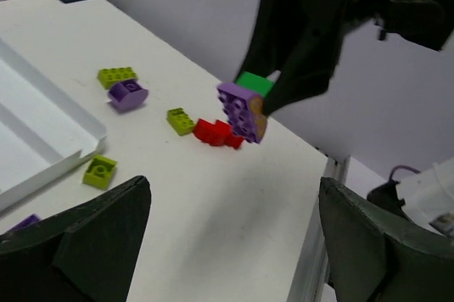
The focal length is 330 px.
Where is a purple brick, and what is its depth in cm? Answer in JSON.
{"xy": [127, 96], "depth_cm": 54.4}
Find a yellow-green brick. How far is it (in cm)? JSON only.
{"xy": [178, 120], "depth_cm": 59.6}
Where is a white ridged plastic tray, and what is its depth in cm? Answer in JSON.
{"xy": [36, 134], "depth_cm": 43.3}
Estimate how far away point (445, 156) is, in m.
0.759
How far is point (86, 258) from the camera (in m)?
0.091
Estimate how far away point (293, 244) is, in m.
0.556
